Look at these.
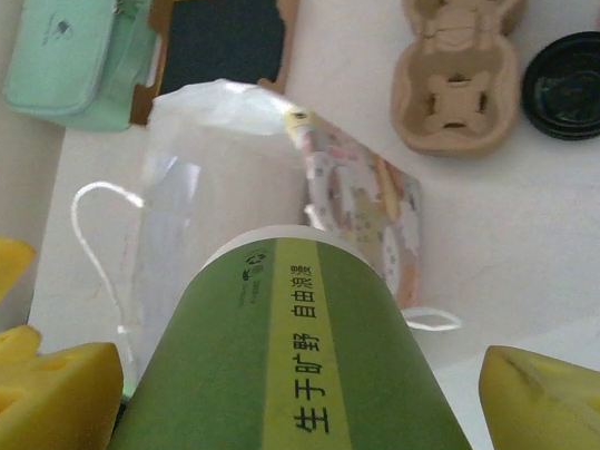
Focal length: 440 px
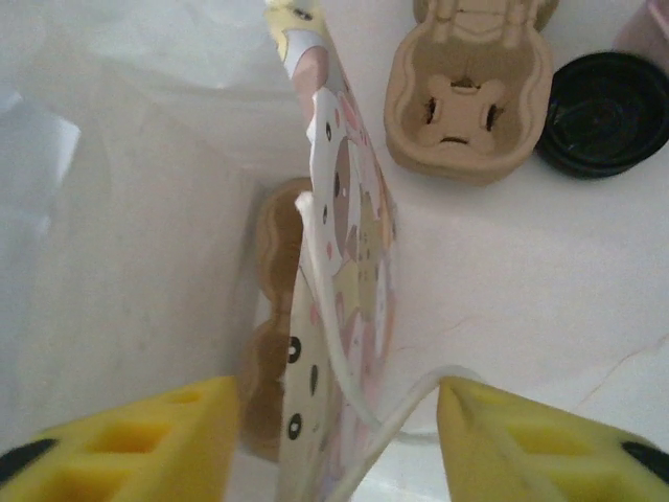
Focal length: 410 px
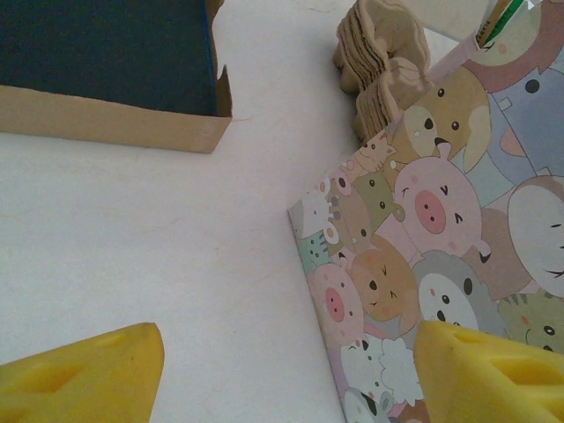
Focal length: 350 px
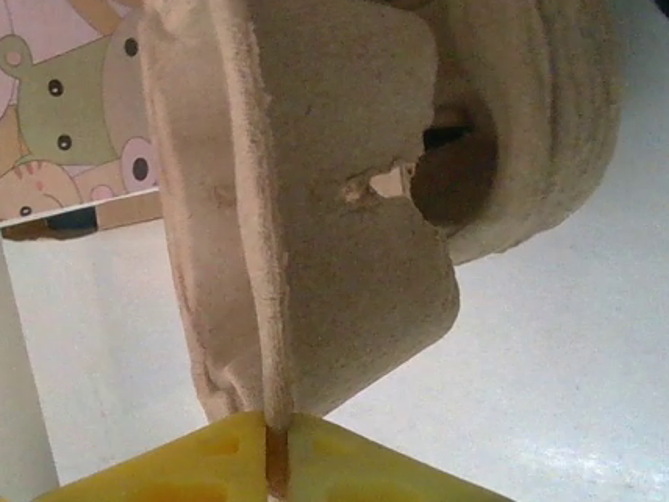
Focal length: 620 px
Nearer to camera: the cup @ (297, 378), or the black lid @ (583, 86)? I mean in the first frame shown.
The cup.
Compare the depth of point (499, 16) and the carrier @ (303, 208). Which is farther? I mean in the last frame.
Point (499, 16).
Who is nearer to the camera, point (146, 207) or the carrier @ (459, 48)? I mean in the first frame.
Point (146, 207).
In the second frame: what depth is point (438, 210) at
349mm.
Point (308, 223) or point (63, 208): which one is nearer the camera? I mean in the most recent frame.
Point (308, 223).
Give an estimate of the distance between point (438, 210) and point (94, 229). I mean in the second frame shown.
259mm.
